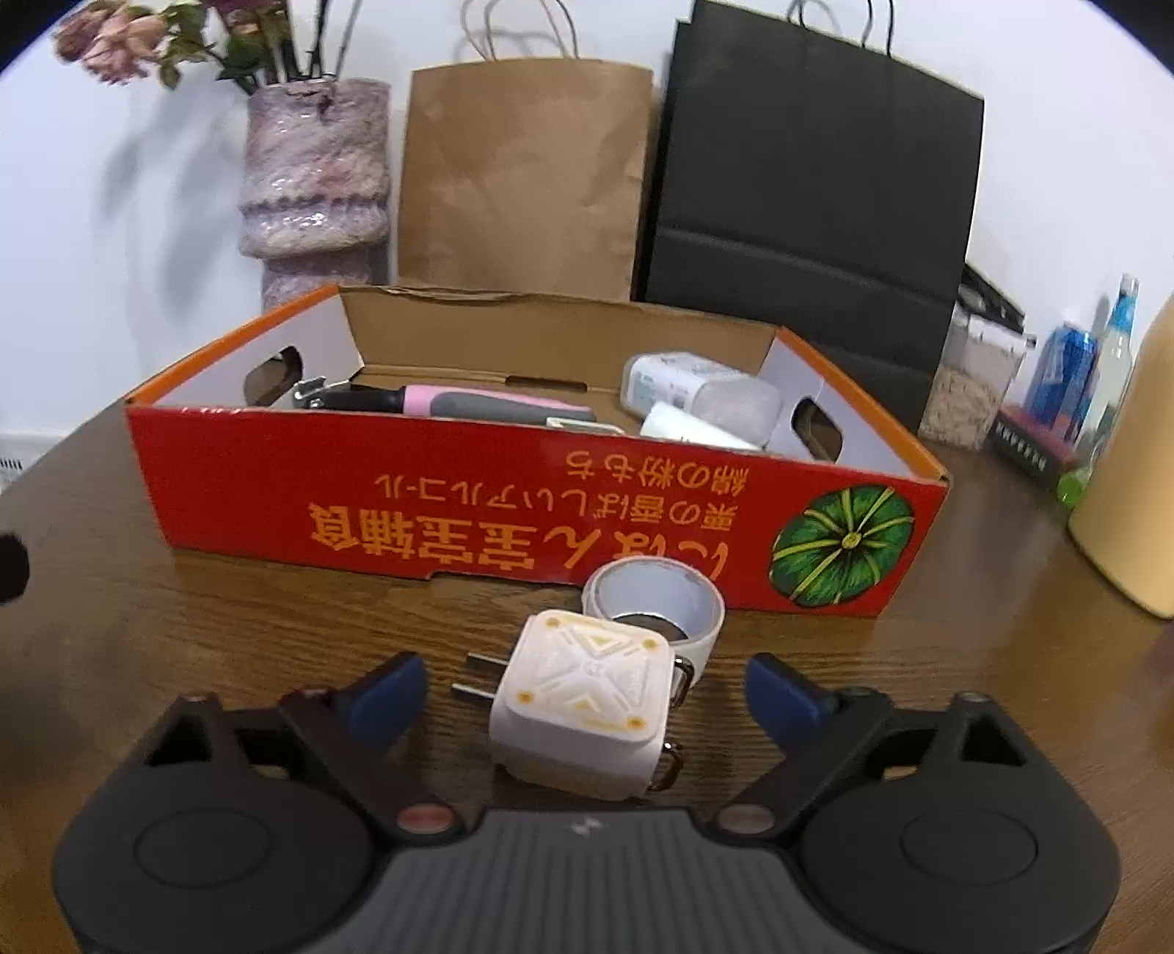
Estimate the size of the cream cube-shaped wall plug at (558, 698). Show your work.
True span ~ 4.3 cm
Endpoints: (499, 683), (667, 726)
Span in pixels = sqrt((667 - 499)**2 + (726 - 683)**2) = 173 px
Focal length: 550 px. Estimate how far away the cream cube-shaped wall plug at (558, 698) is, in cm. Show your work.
Distance from the camera = focal length * true span / span in pixels = 550 * 4.3 / 173 = 13.7 cm
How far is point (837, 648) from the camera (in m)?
0.20
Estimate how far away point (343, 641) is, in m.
0.17
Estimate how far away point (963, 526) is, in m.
0.30
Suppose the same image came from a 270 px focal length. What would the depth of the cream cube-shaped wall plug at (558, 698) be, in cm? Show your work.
Distance from the camera = focal length * true span / span in pixels = 270 * 4.3 / 173 = 6.7 cm
